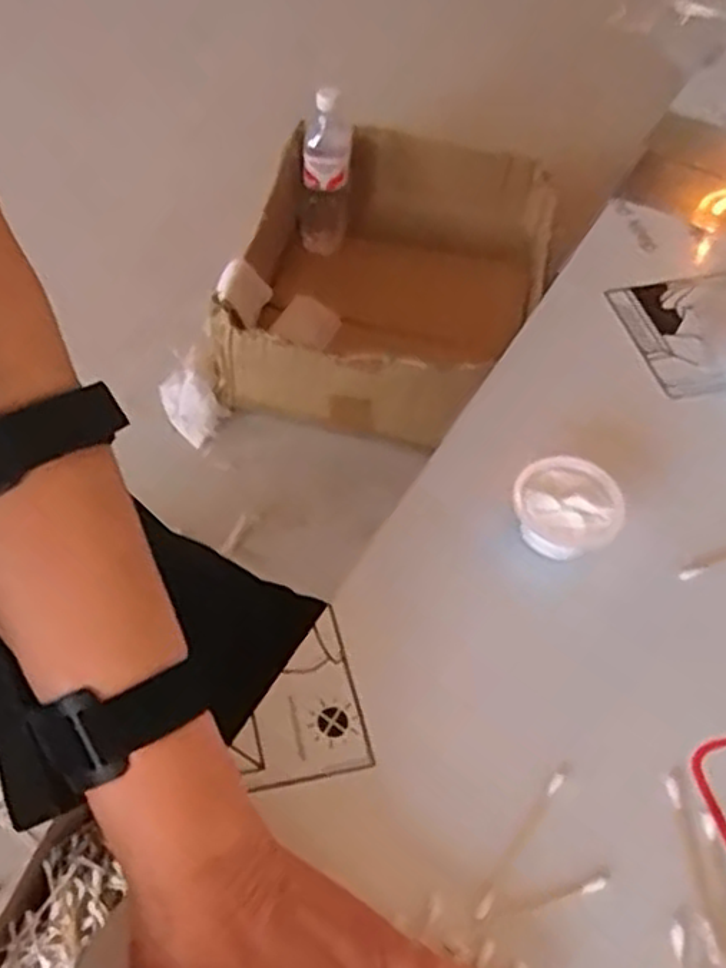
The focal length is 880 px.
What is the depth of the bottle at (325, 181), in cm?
120.1
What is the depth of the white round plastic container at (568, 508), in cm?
45.7
